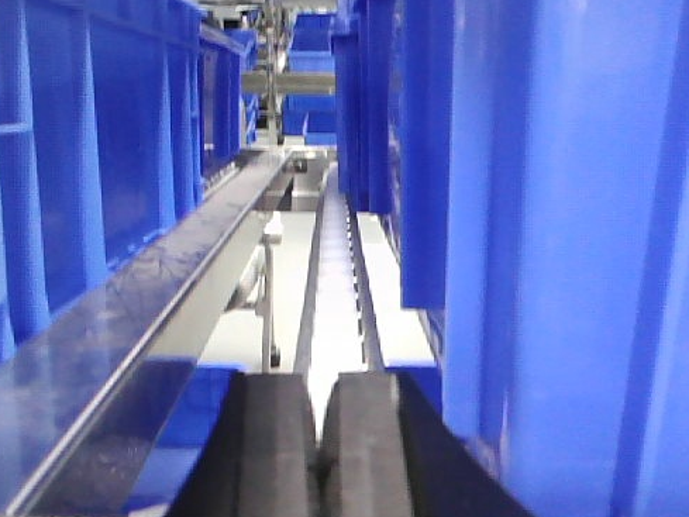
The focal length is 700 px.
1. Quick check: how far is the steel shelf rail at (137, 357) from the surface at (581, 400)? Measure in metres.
0.161 meters
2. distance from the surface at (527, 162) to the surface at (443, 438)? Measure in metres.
0.090 meters
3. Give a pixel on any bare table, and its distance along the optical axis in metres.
Not in this picture
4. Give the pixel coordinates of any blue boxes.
(10, 130)
